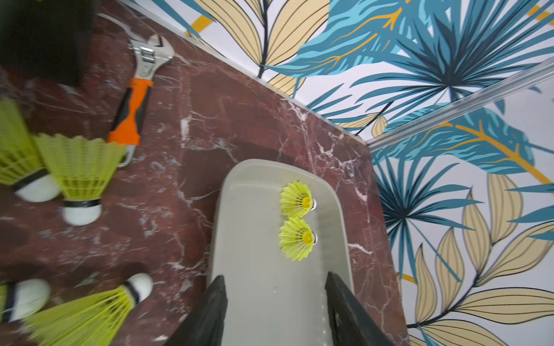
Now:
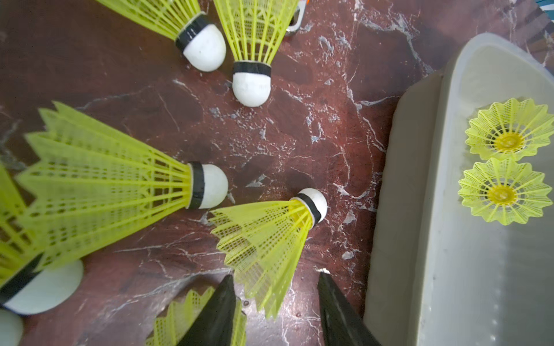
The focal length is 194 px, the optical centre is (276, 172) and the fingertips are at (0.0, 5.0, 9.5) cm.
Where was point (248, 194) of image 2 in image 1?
[78, 292]
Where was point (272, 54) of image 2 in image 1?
[100, 191]
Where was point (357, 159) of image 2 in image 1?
[190, 239]
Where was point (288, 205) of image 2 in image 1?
[101, 297]
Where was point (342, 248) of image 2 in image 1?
[178, 313]
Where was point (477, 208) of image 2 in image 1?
[292, 251]
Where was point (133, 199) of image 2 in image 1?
out of view
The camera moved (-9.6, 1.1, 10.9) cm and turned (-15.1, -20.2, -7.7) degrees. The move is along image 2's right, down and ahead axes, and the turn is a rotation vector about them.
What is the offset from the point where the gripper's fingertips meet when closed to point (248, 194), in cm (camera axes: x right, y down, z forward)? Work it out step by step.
Match in image 1: (78, 292)
Lens distortion: small
Corrected for the turn = (78, 292) rotated by (15.1, 20.2, 7.7) degrees = (187, 197)
Shift in x = 187 - 248 = -61 px
Pixels from centre = 187 - 276 = -89 px
Depth = (focal length * move right - pixels from centre * move ahead) / shift = (194 * (-9.6) - (-89) * 10.9) / (-61) = (-1862.4 - (-970.1)) / (-61) = -892.3 / (-61) = 14.6 cm
Right of the camera ≈ -2.1 cm
Down from the camera ≈ 1.5 cm
From the fingertips = (right, down, depth) - fingertips = (-2.1, 1.5, 14.6) - (0.0, 5.0, 9.5) = (-2.1, -3.5, 5.1) cm
Is that point where the fingertips would close? no
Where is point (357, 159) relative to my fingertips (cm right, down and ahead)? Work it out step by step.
Match in image 1: (190, 239)
Lens distortion: small
Corrected for the turn = (190, 239) rotated by (15.1, 20.2, 7.7) degrees = (262, 176)
Shift in x = 262 - 357 = -95 px
Pixels from centre = 262 - 276 = -14 px
Depth = (focal length * move right - pixels from centre * move ahead) / shift = (194 * (-9.6) - (-14) * 10.9) / (-95) = (-1862.4 - (-152.6)) / (-95) = -1709.8 / (-95) = 18.0 cm
Right of the camera = (x - centre x) * depth / focal length = (357 - 276) * 18.0 / 194 = 7.5 cm
Down from the camera = (y - centre y) * depth / focal length = (159 - 172) * 18.0 / 194 = -1.2 cm
From the fingertips = (right, down, depth) - fingertips = (7.5, -1.2, 18.0) - (0.0, 5.0, 9.5) = (7.5, -6.2, 8.5) cm
Is that point where the fingertips would close? no
